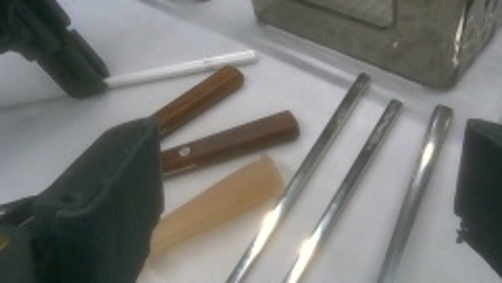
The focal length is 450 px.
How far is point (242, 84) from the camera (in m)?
0.286
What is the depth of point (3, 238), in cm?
6.3
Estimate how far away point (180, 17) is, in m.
0.353
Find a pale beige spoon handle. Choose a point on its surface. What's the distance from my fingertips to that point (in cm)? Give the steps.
Where the fingertips would meet: pixel (303, 141), depth ~ 11.2 cm
Pale beige spoon handle: pixel (251, 186), depth ~ 21.9 cm
Forward = object depth - fingertip depth = 21.9 - 11.2 = 10.7 cm
Right of the fingertips ~ -1.7 cm
Down from the fingertips ~ 2.8 cm
Straight-line distance = sqrt(forward**2 + right**2 + down**2) = sqrt(10.7**2 + (-1.7)**2 + 2.8**2) = 11.2 cm
